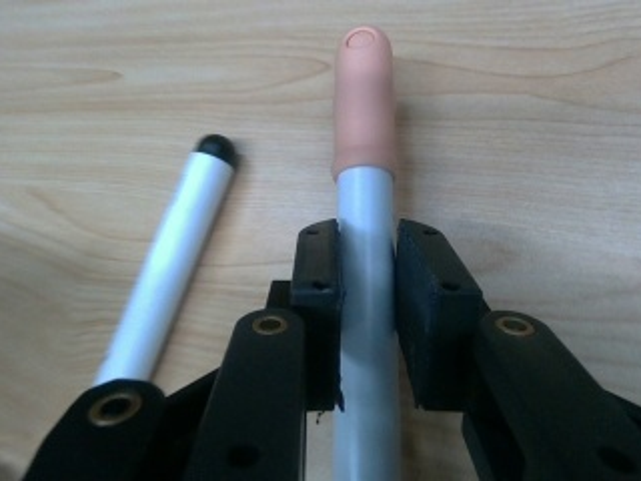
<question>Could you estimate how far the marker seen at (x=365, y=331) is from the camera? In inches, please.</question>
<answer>4 in.</answer>
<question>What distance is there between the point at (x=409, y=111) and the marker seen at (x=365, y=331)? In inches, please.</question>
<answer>3 in.</answer>
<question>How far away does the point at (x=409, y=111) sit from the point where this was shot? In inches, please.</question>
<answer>6 in.</answer>
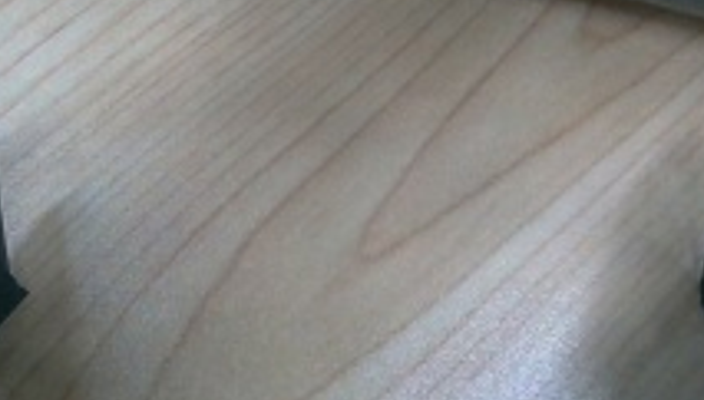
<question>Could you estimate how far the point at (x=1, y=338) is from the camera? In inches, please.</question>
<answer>4 in.</answer>
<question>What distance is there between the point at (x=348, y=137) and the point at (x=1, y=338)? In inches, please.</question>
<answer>2 in.</answer>
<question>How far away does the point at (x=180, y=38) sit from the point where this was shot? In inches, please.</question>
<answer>4 in.</answer>
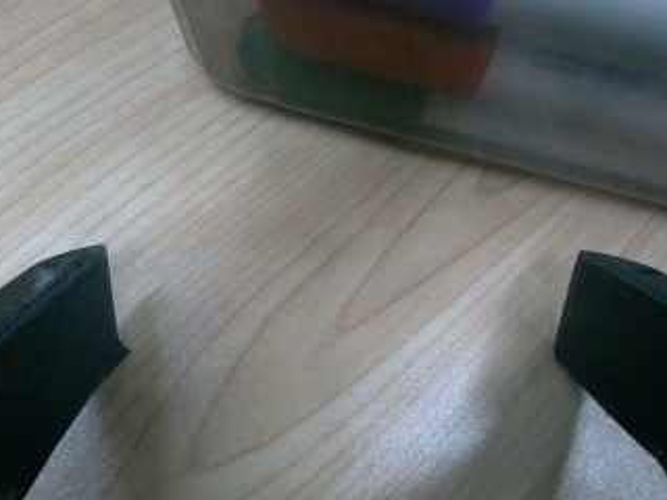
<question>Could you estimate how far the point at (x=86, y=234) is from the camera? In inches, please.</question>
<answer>4 in.</answer>
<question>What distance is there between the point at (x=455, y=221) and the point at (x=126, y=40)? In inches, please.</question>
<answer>4 in.</answer>
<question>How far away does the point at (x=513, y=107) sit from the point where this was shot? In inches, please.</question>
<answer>4 in.</answer>
